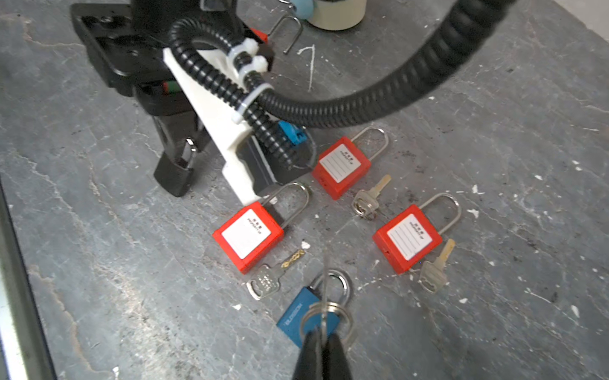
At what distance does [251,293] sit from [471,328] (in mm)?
185

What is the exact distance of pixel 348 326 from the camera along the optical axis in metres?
0.236

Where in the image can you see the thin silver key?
(325, 280)

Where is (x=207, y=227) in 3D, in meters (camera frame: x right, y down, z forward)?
(-0.085, 0.030, 0.263)

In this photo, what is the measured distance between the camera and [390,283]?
249 millimetres

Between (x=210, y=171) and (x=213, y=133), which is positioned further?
(x=210, y=171)

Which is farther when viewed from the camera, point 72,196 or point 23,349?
point 72,196

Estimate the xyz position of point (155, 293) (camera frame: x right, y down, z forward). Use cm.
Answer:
(-11.9, 7.7, 24.2)

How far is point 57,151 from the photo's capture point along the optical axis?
28.7cm

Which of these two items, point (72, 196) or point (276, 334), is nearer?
point (276, 334)

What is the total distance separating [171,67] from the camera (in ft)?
0.521

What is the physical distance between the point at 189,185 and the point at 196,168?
18mm

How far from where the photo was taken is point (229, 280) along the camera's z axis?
9.72 inches

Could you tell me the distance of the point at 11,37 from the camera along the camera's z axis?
0.339m

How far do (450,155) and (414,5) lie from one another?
22.5 cm

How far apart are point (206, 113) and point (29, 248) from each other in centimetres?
21.5

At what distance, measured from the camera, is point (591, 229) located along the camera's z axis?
0.273m

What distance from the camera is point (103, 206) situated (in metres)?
0.268
